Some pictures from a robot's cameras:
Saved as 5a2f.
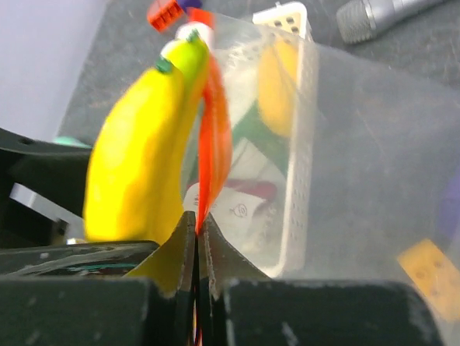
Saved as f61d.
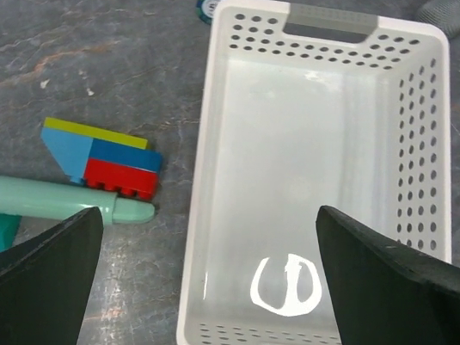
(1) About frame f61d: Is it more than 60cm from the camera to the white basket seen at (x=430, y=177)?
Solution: nope
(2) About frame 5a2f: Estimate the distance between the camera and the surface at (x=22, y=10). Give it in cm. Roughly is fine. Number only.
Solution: 68
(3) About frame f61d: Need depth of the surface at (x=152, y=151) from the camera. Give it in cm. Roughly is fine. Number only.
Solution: 37
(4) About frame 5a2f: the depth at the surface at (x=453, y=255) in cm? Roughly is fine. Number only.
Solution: 29
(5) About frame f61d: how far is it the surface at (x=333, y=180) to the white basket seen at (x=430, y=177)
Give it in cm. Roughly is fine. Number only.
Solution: 9
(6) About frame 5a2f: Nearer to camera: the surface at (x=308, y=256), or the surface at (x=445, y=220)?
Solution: surface at (x=445, y=220)
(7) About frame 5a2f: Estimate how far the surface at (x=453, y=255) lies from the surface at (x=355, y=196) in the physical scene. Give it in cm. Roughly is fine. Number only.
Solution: 10
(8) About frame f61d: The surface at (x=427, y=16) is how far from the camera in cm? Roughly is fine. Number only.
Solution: 39
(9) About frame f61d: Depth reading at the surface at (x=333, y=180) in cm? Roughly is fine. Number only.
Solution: 38
